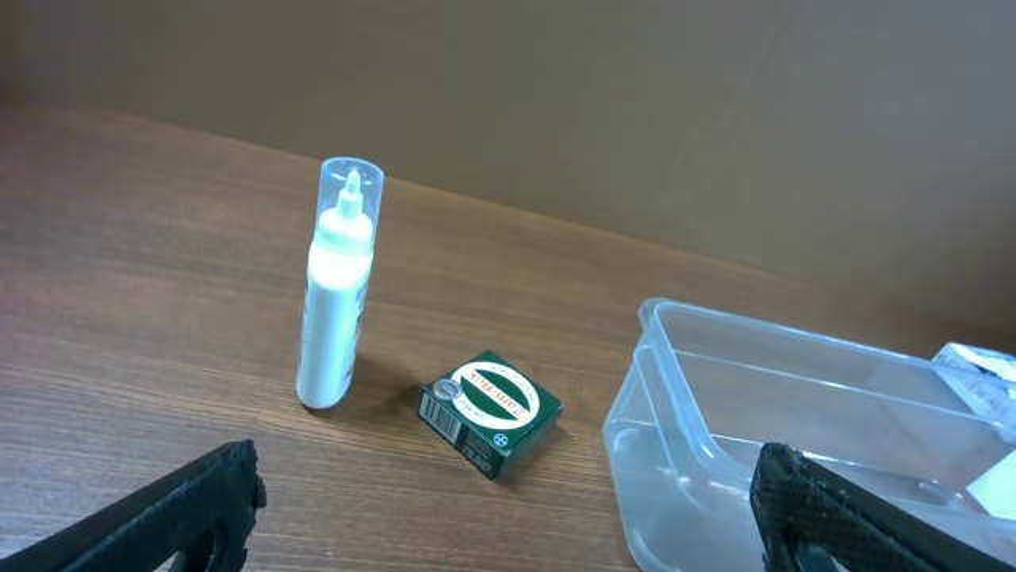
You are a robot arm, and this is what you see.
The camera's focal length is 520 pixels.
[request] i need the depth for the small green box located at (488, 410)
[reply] Roughly 29.7 cm
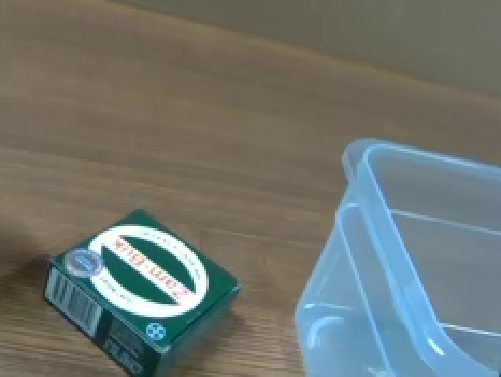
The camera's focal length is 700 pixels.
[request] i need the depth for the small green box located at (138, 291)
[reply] Roughly 29.7 cm
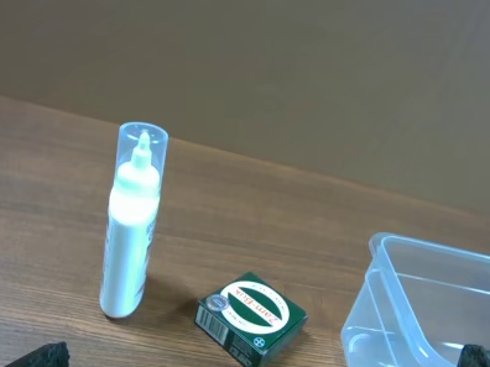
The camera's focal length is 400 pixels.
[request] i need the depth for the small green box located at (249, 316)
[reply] Roughly 29.9 cm
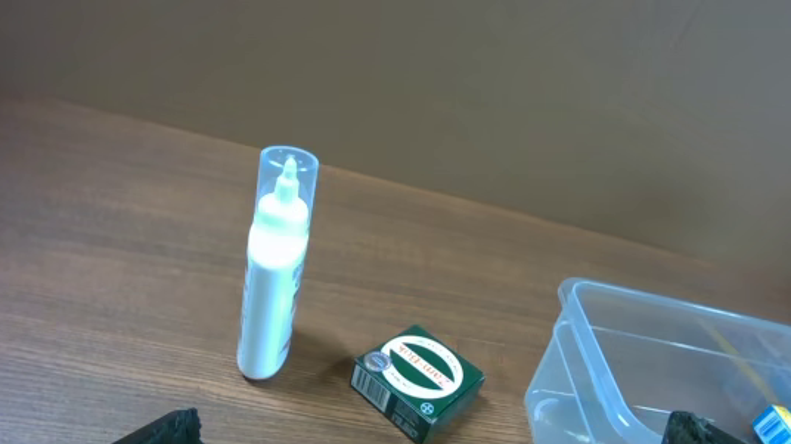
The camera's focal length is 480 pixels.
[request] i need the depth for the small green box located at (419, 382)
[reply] Roughly 29.8 cm
